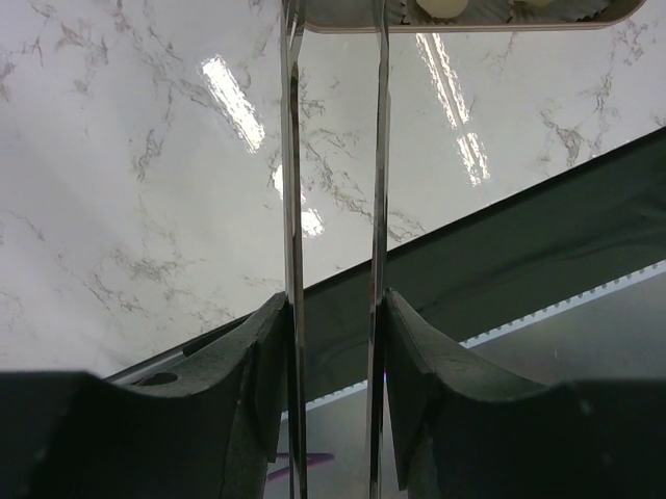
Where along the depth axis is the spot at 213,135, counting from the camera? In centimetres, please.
27.8cm.
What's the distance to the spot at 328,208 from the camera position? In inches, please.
12.2in.
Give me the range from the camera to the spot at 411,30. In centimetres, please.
20.8cm.
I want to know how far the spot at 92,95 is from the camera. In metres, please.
0.260m.
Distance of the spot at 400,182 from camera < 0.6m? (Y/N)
Y.
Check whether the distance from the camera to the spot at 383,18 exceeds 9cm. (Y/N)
Y.
